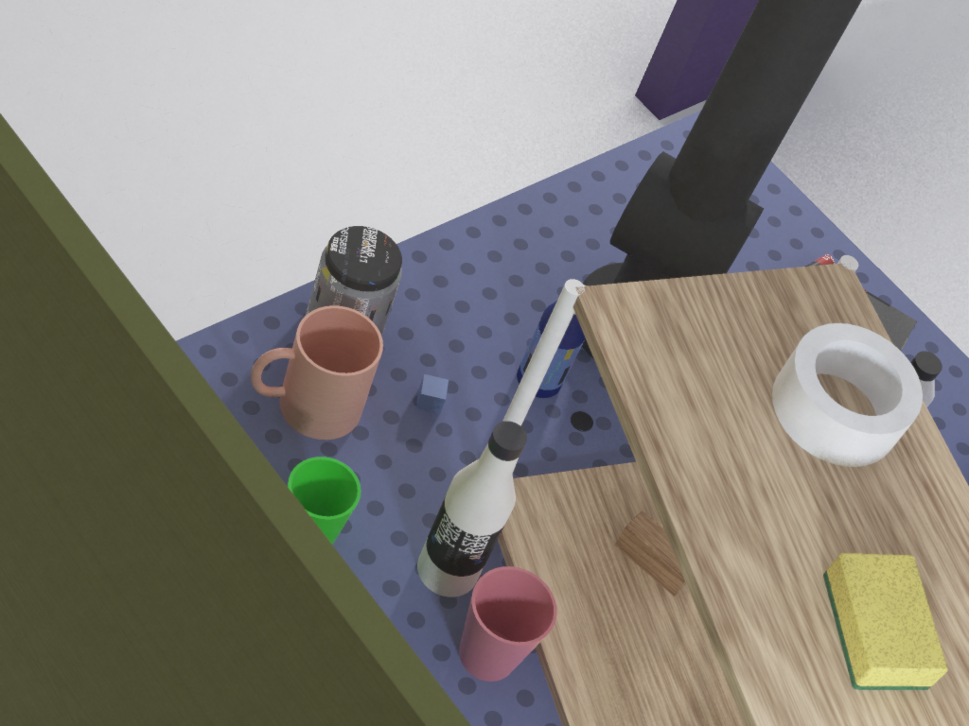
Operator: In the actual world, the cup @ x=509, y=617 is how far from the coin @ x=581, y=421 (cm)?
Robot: 27
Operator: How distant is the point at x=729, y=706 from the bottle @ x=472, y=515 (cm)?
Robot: 32
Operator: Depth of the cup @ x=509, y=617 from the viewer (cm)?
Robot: 151
